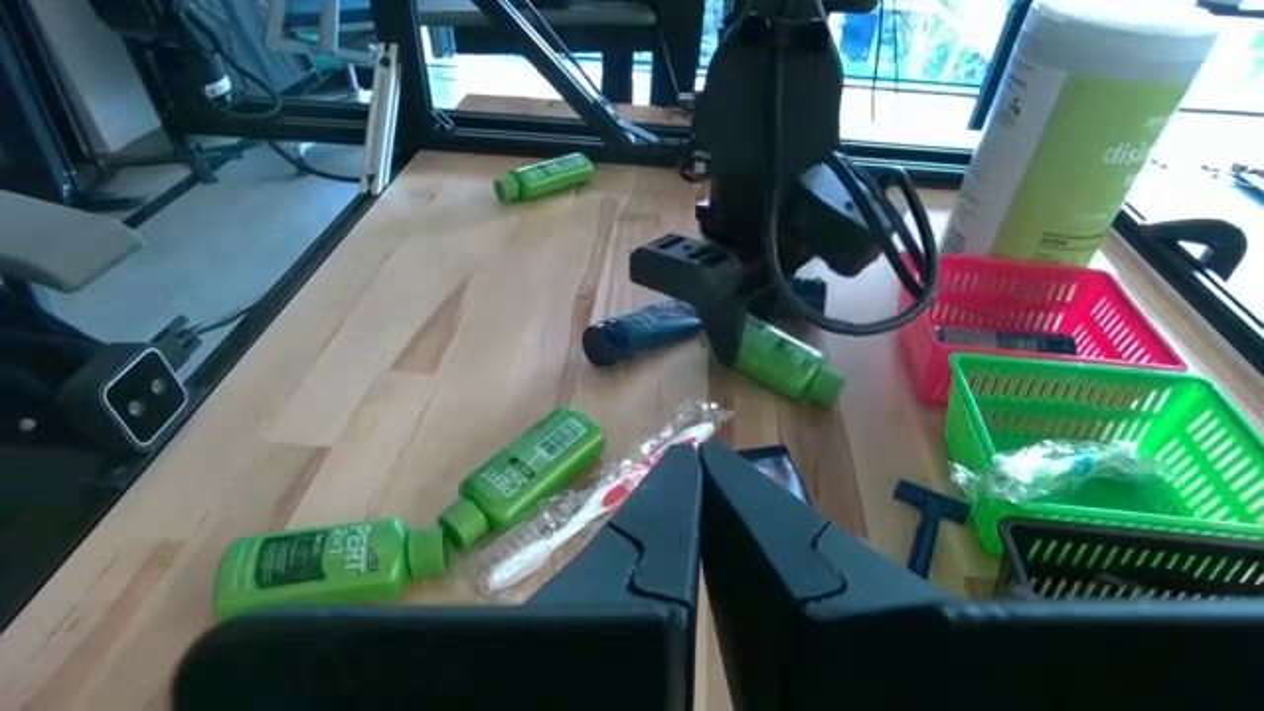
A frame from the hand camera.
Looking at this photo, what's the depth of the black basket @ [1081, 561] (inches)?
Approximately 11.6 in.
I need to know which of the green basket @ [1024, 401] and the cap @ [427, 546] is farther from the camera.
The green basket.
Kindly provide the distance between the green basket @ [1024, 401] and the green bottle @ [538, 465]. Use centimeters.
Approximately 29.2 cm.
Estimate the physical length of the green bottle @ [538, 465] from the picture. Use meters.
Approximately 0.097 m.
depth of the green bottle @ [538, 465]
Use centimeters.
Approximately 33.8 cm.
